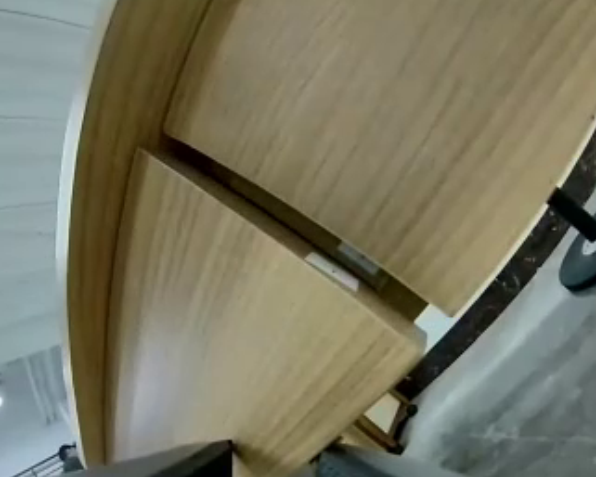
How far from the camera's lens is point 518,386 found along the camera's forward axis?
0.457m

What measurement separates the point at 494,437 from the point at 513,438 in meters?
0.057

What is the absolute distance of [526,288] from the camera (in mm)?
782

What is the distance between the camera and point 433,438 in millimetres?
589

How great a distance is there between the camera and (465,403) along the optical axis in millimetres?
607

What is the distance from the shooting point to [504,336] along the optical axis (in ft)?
2.296

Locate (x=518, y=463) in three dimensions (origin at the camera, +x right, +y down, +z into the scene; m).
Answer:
(0.358, 0.321, 0.288)

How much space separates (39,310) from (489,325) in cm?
364.4

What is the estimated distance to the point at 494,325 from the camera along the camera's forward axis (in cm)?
81.5

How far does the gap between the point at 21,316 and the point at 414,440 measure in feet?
11.276

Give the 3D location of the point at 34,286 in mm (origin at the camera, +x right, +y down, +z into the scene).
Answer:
(-2569, 333, 2075)

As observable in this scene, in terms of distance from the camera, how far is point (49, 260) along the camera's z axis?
213.5cm

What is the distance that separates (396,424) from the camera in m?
0.780

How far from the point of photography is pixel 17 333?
6.466ft

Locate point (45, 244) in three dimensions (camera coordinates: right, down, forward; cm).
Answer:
(-230.1, -7.0, 205.4)

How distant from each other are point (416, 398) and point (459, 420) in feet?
1.364
